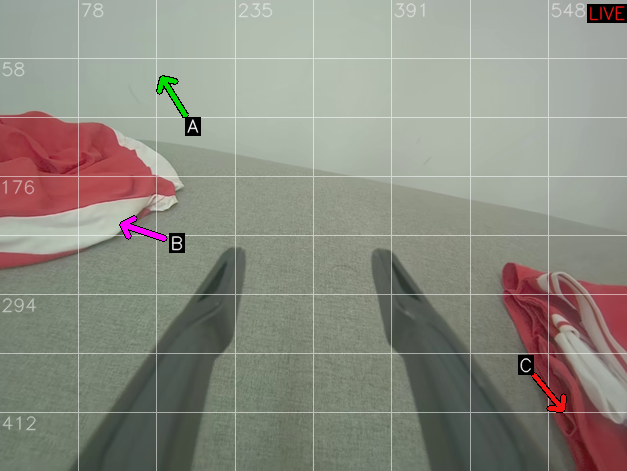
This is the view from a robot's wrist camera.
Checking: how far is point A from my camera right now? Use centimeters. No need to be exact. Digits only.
58

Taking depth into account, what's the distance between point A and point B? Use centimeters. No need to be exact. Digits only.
45

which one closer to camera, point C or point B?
point C

